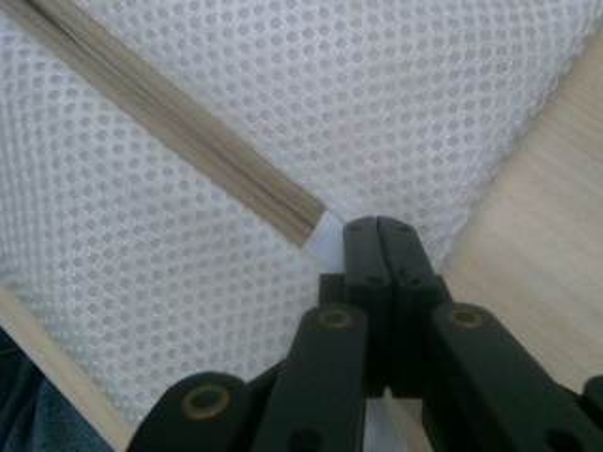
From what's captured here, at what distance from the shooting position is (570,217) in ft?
0.33

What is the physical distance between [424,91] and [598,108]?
0.05 meters

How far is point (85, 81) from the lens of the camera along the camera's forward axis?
106mm

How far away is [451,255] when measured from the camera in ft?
0.32

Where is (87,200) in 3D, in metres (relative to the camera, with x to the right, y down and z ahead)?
(-0.050, -0.006, 0.101)

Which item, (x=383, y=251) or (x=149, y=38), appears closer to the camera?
(x=383, y=251)

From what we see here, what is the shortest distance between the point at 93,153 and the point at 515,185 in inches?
4.20

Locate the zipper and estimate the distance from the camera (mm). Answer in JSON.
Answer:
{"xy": [174, 129], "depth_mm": 104}

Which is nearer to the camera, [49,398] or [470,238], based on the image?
[470,238]

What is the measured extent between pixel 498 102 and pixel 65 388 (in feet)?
0.42

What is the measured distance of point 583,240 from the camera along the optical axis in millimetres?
100

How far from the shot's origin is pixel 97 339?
0.10 m

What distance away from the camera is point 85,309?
0.327ft

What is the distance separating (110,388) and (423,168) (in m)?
0.09

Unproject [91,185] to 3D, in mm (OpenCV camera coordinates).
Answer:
(-49, -10, 101)

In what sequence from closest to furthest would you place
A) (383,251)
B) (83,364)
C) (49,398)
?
1. (383,251)
2. (83,364)
3. (49,398)

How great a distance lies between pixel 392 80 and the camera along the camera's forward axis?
0.09m

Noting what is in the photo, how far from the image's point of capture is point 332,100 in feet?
0.32
